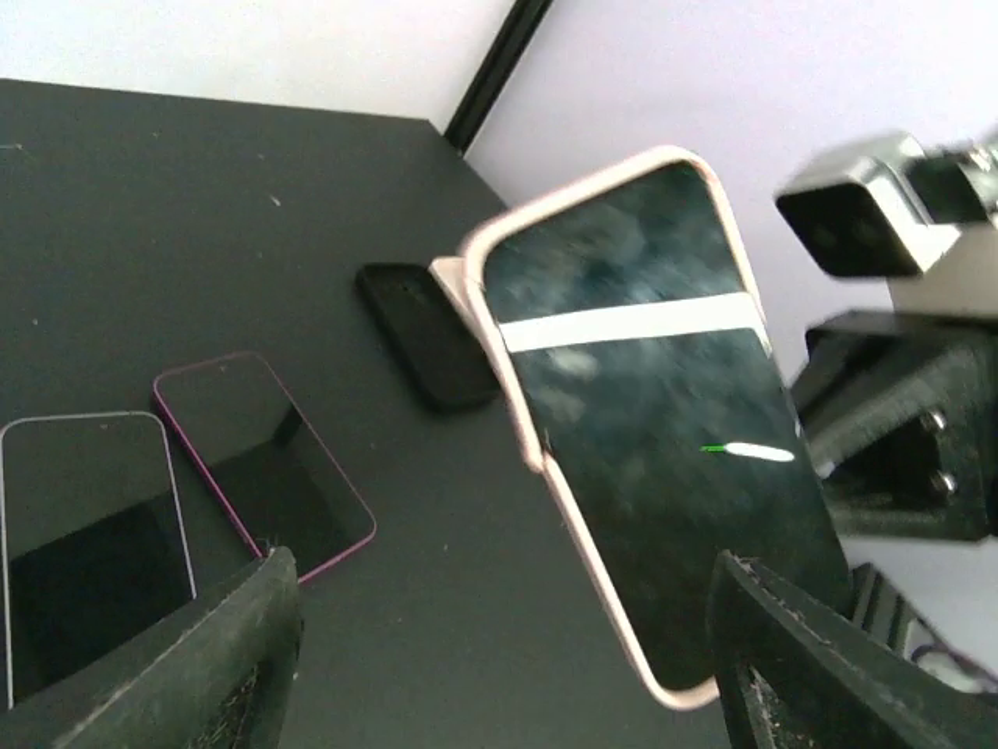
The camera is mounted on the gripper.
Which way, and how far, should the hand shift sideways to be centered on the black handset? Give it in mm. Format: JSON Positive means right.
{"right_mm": -69}
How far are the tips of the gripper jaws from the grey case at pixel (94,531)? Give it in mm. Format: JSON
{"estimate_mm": 275}
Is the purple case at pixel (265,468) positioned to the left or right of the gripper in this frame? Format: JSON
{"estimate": "left"}
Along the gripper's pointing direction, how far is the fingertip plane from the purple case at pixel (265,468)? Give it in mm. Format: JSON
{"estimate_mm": 225}
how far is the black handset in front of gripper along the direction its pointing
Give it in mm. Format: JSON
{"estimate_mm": 408}
